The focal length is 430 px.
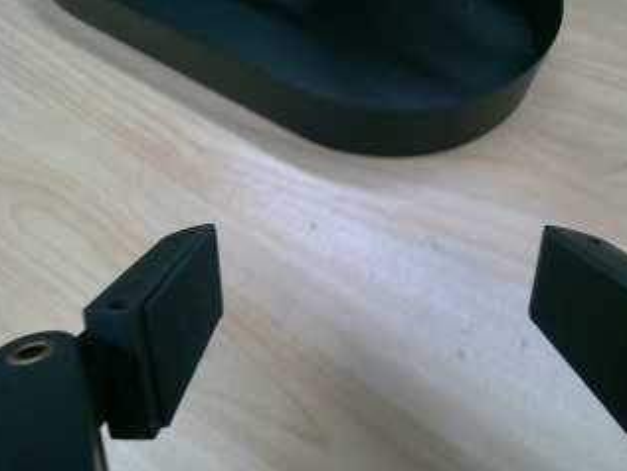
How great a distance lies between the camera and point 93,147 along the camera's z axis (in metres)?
0.19

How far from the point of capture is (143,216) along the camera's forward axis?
0.576 ft

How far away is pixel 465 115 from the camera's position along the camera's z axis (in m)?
0.16

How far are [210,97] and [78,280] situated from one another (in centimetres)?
9.8

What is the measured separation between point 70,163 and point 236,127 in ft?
0.24

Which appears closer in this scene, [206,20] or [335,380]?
[335,380]

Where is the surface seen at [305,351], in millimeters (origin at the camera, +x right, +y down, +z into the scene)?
(-2, 39, 147)

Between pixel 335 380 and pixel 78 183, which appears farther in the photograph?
pixel 78 183

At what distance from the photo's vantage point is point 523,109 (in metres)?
0.19

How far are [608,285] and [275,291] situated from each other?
0.353 feet

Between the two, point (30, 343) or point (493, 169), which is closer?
point (30, 343)

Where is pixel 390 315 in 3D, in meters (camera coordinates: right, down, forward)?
(0.028, 0.028, 0.151)

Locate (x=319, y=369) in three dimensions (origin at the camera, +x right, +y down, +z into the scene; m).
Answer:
(0.002, 0.045, 0.144)

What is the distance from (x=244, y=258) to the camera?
6.48 inches

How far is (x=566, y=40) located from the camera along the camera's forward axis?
8.34 inches

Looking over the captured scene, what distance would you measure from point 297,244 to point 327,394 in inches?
2.20

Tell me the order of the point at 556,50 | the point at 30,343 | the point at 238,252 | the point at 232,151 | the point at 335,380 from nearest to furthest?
1. the point at 30,343
2. the point at 335,380
3. the point at 238,252
4. the point at 232,151
5. the point at 556,50

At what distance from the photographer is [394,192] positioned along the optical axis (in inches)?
6.86

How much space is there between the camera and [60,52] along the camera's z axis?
22.3 cm

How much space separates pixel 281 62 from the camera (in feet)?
0.69

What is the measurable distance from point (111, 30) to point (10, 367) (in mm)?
207

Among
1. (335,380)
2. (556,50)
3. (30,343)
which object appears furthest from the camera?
(556,50)

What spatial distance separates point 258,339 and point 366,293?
0.136 feet
